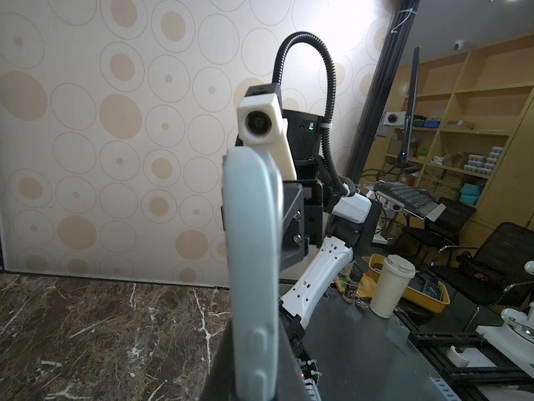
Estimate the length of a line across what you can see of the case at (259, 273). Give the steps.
Physical span ≈ 1.2 cm
Endpoints: (229, 275), (279, 272)
Span in the image = sqrt((279 - 229)^2 + (275 - 272)^2) = 50 px
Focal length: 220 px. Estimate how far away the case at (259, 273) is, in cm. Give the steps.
Distance = focal length * physical span / span in the image = 220 * 1.2 / 50 = 5.3 cm
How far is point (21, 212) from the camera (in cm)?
63.1
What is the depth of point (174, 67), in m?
0.580
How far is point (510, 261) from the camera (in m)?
1.948
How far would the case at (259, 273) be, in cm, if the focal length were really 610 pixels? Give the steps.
Distance = focal length * physical span / span in the image = 610 * 1.2 / 50 = 14.6 cm
